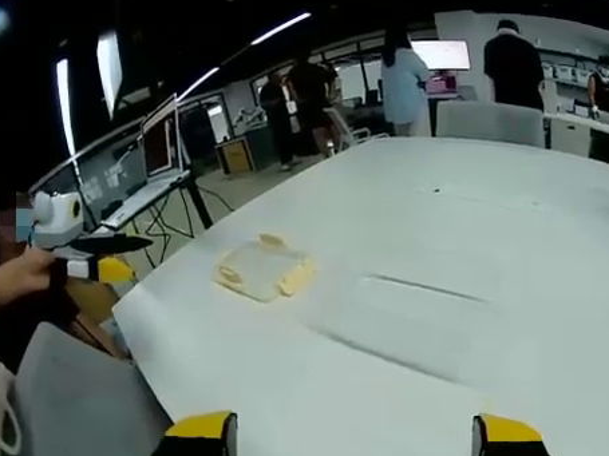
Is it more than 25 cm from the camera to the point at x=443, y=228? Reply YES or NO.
YES
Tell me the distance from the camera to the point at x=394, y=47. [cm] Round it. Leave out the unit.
178
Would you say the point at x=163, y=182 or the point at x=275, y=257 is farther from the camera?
point at x=163, y=182
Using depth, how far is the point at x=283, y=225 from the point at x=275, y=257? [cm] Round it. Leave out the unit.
14
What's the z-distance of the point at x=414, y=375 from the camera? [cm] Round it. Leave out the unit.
21
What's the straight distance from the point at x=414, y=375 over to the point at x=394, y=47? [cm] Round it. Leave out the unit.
227
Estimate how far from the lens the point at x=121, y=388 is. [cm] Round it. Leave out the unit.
27
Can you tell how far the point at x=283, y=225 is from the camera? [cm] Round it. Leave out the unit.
58
